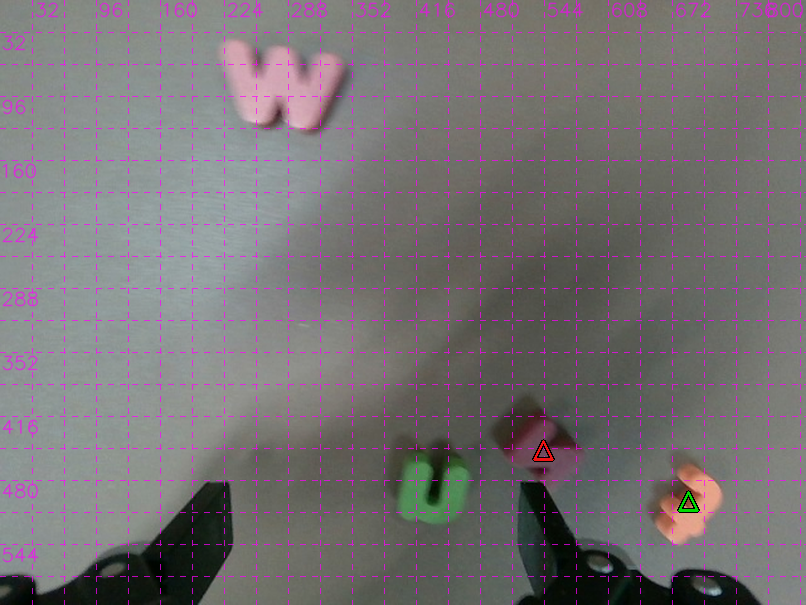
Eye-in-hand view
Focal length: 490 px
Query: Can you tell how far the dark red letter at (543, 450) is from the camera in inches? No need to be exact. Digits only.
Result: 7
